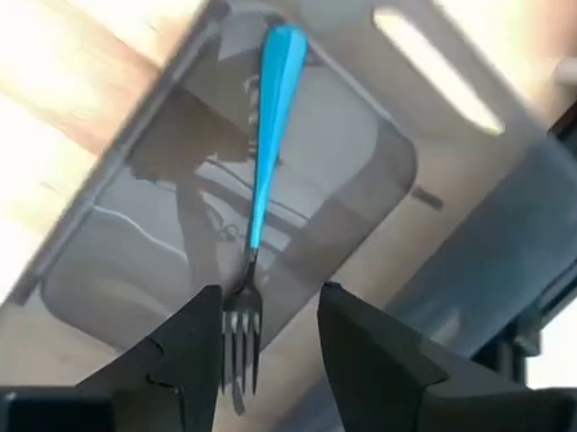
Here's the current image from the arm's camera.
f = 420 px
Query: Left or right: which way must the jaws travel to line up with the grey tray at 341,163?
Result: right
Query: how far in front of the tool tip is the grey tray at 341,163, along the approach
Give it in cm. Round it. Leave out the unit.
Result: 10
